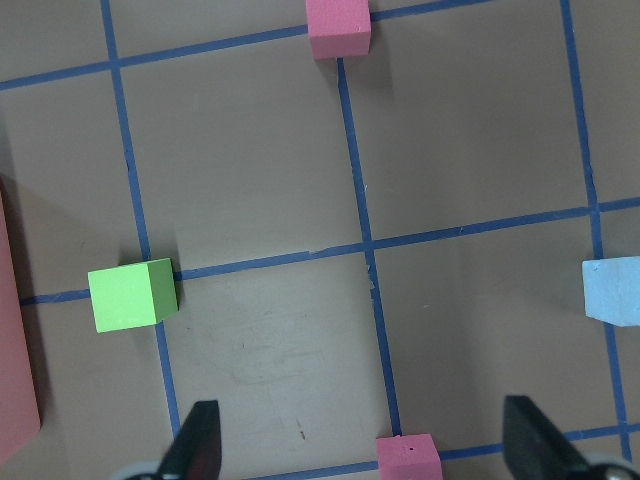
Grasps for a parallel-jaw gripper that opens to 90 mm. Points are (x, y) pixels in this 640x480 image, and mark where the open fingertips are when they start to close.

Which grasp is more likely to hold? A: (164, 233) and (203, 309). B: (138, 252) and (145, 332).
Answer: B

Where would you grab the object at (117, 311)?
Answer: [[127, 256], [145, 329]]

